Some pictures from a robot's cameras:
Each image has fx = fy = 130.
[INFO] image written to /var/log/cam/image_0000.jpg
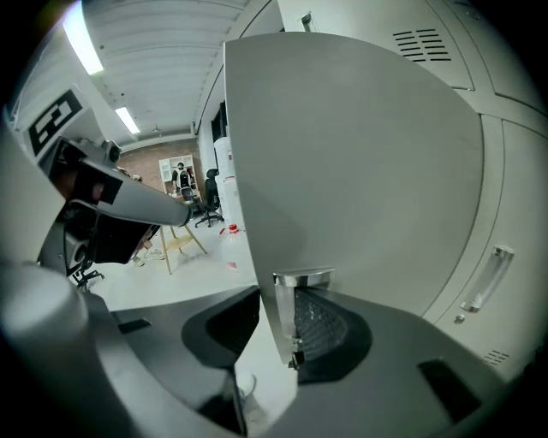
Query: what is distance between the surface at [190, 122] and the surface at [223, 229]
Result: 4.1 metres
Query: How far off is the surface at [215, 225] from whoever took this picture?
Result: 2.7 metres
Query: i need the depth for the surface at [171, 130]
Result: 2.8 metres
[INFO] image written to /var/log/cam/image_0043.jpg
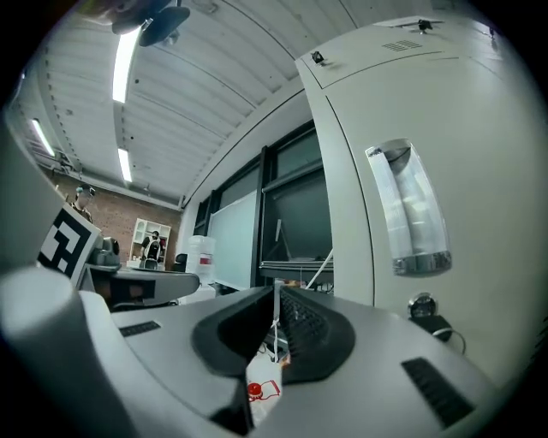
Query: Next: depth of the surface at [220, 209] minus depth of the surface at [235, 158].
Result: 0.6 metres
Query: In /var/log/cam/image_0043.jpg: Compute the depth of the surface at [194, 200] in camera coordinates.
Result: 3.2 metres
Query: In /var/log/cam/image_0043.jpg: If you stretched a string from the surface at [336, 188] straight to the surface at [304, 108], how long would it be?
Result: 1.5 metres
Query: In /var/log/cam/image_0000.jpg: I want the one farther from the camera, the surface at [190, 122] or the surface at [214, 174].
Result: the surface at [190, 122]
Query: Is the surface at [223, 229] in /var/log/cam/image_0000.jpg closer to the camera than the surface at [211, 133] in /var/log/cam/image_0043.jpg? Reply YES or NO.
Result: YES
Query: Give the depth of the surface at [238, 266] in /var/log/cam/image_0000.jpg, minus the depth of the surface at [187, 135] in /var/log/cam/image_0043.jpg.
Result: -0.6 metres
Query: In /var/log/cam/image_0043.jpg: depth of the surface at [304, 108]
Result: 1.1 metres
